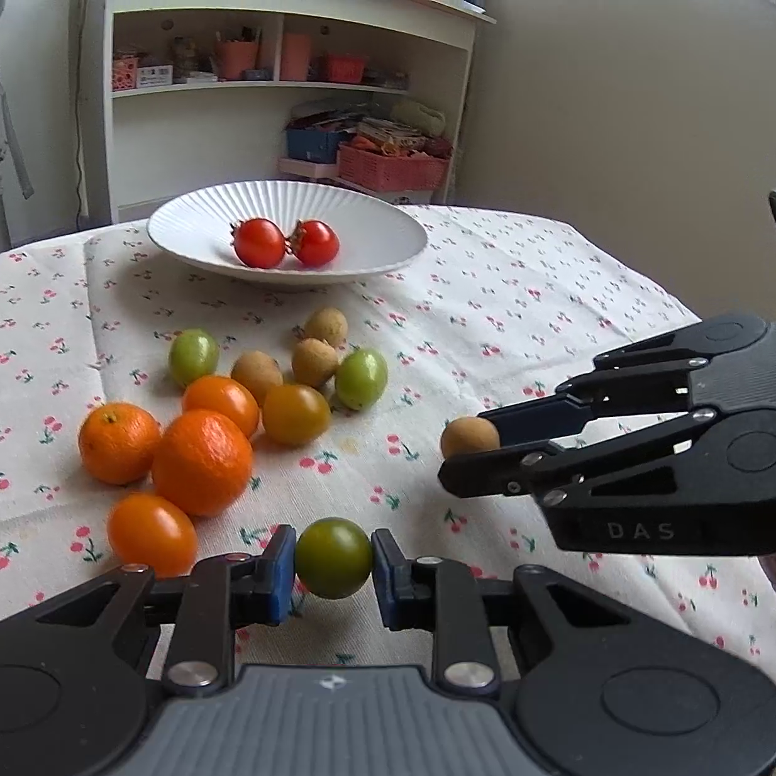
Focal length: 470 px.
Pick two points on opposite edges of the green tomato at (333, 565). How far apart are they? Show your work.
Physical size ≈ 2.6 cm
Endpoints: (333, 517), (333, 598)
Size in the image = 598 - 517 = 81 px
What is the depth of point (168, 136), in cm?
108.2
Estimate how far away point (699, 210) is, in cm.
73.2
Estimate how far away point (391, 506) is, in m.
0.202
